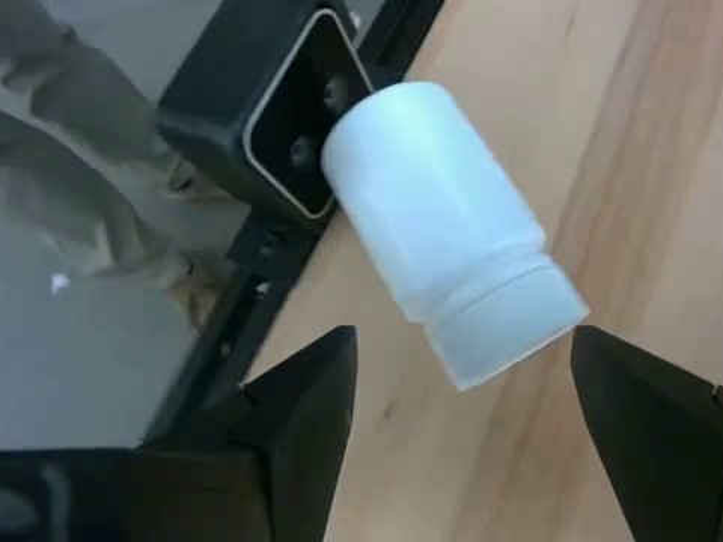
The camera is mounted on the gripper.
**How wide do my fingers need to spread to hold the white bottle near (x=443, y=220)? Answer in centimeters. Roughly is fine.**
4 centimeters

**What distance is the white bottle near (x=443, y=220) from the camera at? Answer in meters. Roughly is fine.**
0.11 meters

